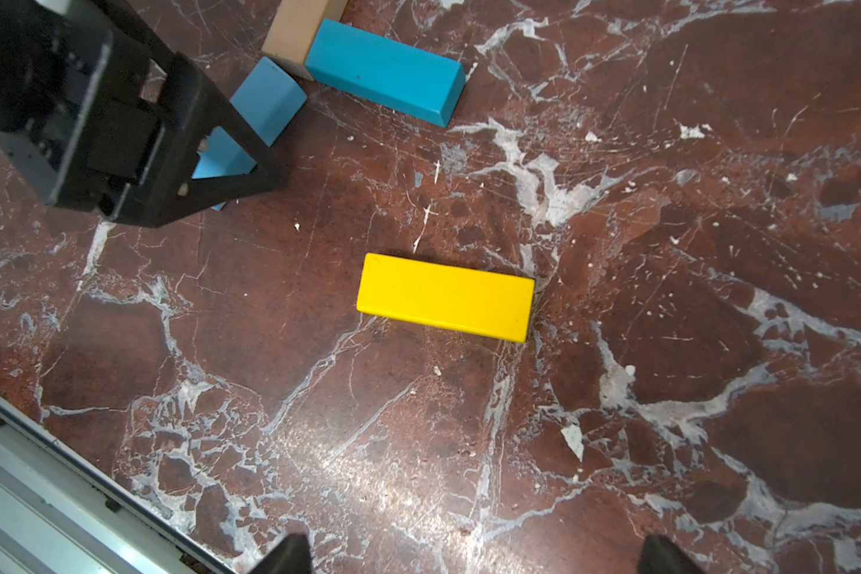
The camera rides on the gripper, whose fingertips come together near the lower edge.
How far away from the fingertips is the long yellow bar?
126 millimetres

